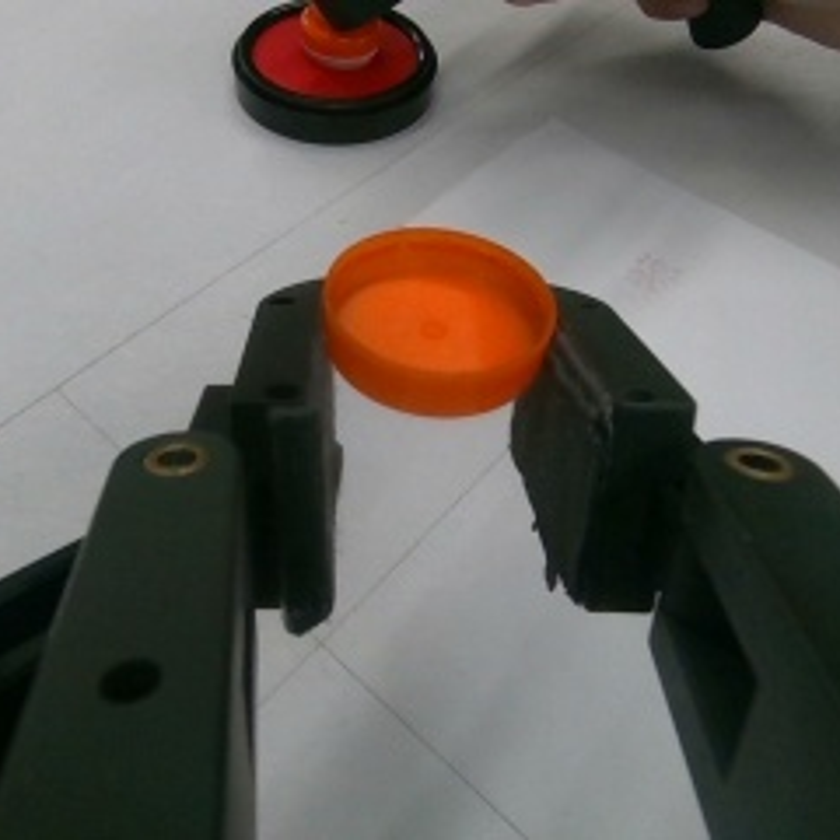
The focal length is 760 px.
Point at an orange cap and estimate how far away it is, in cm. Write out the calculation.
Position in the image: (439, 306)
Edges: (327, 322), (554, 322)
Size in the image = 554 - 327 = 227 px
Physical size ≈ 3.2 cm
Depth = focal length × physical size / size in the image = 760 × 3.2 / 227 = 10.7 cm
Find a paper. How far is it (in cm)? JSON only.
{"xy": [820, 369], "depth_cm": 19.8}
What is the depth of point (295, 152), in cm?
24.0
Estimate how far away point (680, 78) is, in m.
0.275
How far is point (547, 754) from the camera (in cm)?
14.1
